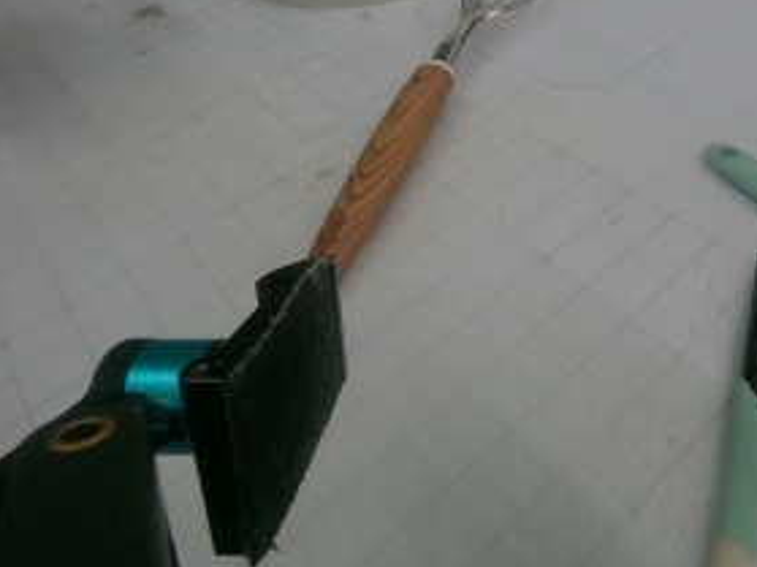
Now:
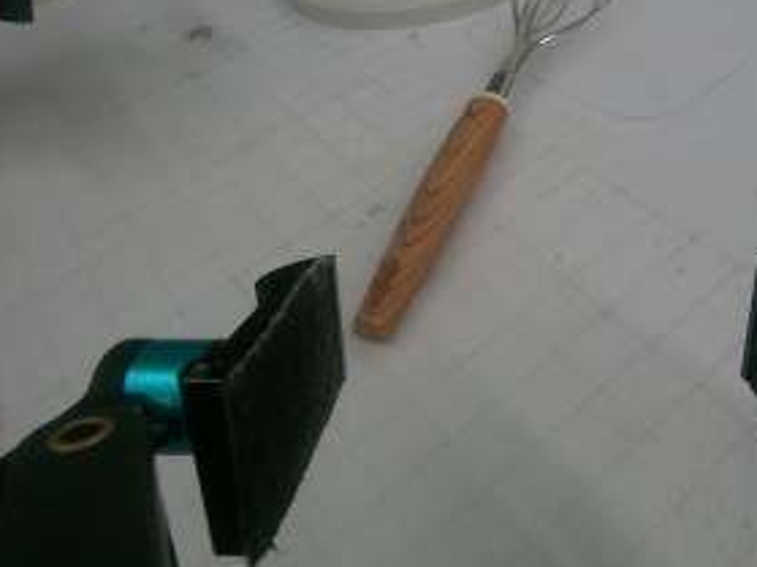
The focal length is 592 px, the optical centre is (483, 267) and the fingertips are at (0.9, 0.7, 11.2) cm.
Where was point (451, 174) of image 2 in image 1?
[397, 133]
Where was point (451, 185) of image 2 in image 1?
[397, 144]
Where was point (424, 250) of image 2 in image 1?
[370, 204]
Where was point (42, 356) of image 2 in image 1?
out of view
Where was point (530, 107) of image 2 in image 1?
[476, 77]
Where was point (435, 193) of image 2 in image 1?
[381, 151]
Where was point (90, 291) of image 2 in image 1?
[33, 254]
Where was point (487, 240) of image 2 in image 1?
[432, 196]
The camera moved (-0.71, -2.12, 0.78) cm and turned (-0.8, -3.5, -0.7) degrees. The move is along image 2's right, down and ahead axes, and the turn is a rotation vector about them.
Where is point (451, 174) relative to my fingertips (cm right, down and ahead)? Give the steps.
Match in image 1: (397, 133)
Lens distortion: small
Without the rotation = (397, 133) rotated by (0.8, 3.5, 0.7) degrees = (435, 124)
Shift in y = 124 − 174 = -50 px
Pixels from centre = 124 − 267 = -143 px
Depth = (focal length × move down − pixels from centre × move ahead) ÷ shift = (592 × (-2.12) − (-143) × 0.78) ÷ (-50) = (-1255.04 − (-111.54)) ÷ (-50) = -1143.5 ÷ (-50) = 22.9 cm
Right of the camera = (x − centre x) × depth ÷ focal length = (451 − 483) × 22.9 ÷ 592 = -1.2 cm
Down from the camera = (y − centre y) × depth ÷ focal length = (174 − 267) × 22.9 ÷ 592 = -3.6 cm
Offset = (right, down, depth) − fingertips = (-1.2, -3.6, 22.9) − (0.9, 0.7, 11.2) = (-2.1, -4.3, 11.7) cm
Would the fingertips close on that exact spot? no
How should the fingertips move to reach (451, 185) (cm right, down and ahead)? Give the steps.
Match in image 1: (397, 144)
Lens distortion: small
Without the rotation = (397, 144) rotated by (0.8, 3.5, 0.7) degrees = (435, 135)
Shift in y = 135 − 185 = -50 px
Pixels from centre = 135 − 267 = -132 px
Depth = (focal length × move down − pixels from centre × move ahead) ÷ shift = (592 × (-2.12) − (-132) × 0.78) ÷ (-50) = (-1255.04 − (-102.96)) ÷ (-50) = -1152.08 ÷ (-50) = 23.0 cm
Right of the camera = (x − centre x) × depth ÷ focal length = (451 − 483) × 23.0 ÷ 592 = -1.2 cm
Down from the camera = (y − centre y) × depth ÷ focal length = (185 − 267) × 23.0 ÷ 592 = -3.2 cm
Offset = (right, down, depth) − fingertips = (-1.2, -3.2, 23.0) − (0.9, 0.7, 11.2) = (-2.1, -3.9, 11.8) cm
Would the fingertips close on that exact spot? no
